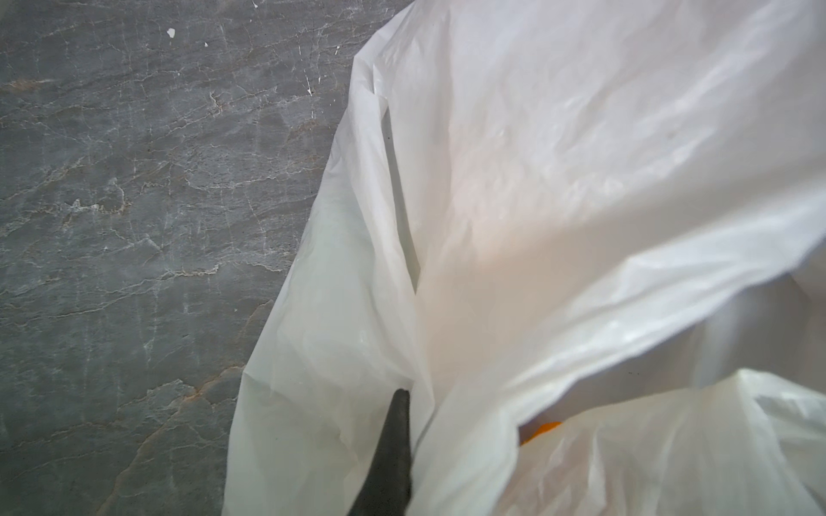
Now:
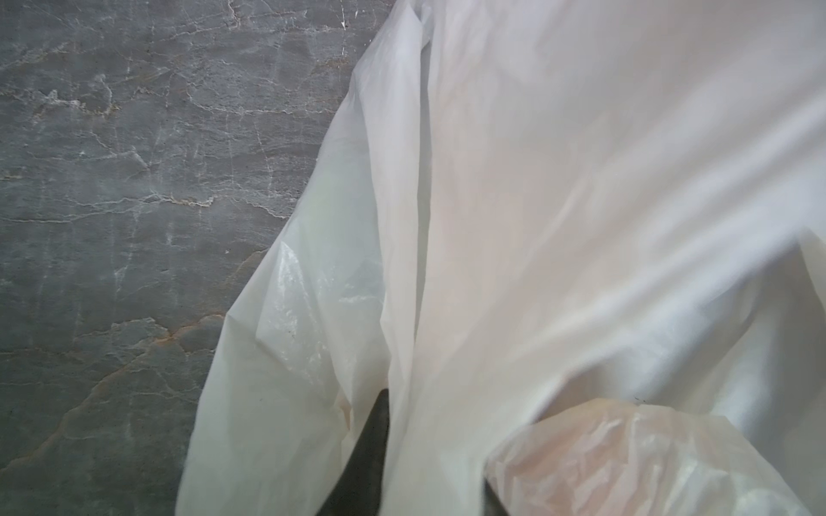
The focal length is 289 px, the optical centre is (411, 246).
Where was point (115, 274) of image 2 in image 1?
[144, 346]
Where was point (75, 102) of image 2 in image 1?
[95, 206]
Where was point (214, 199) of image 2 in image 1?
[219, 266]
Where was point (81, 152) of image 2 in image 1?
[105, 248]
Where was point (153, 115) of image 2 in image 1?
[160, 204]
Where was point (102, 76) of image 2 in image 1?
[114, 179]
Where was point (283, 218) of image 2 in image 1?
[280, 271]
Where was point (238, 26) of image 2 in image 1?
[220, 112]
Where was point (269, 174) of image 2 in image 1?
[262, 235]
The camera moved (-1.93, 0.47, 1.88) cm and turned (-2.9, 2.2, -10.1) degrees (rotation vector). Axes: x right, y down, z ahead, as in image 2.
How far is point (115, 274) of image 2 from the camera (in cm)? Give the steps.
Same point in image 1: (144, 346)
Lens distortion: small
Corrected for the turn = (144, 346) rotated by (2.9, -2.2, 10.1) degrees = (113, 283)
Parallax in y = 283 - 274 = 9 px, too small to triangulate
Depth ~ 14.5 cm
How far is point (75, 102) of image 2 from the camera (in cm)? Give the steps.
Same point in image 1: (95, 206)
Lens distortion: small, but non-square pixels can throw off triangulation
Depth ~ 16.6 cm
